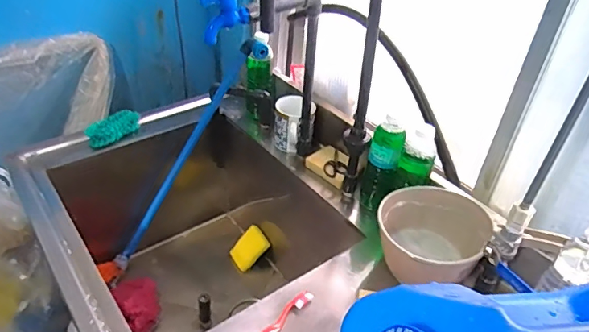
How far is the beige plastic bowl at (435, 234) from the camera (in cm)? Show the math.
Edges: (379, 233), (493, 233)
Real span ≈ 19.0 cm
Span in pixels = 493 − 379 = 114 px
Focal length ≈ 460 px
Distance from the camera = focal length × real span ÷ span in pixels = 460 × 19.0 ÷ 114 = 76.7 cm
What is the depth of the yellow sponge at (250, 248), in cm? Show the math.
Edges: (263, 233), (234, 264)
Real span ≈ 11.1 cm
Span in pixels = √((263 − 234)² + (264 − 233)²) = 42 px
Distance from the camera = focal length × real span ÷ span in pixels = 460 × 11.1 ÷ 42 = 121.6 cm
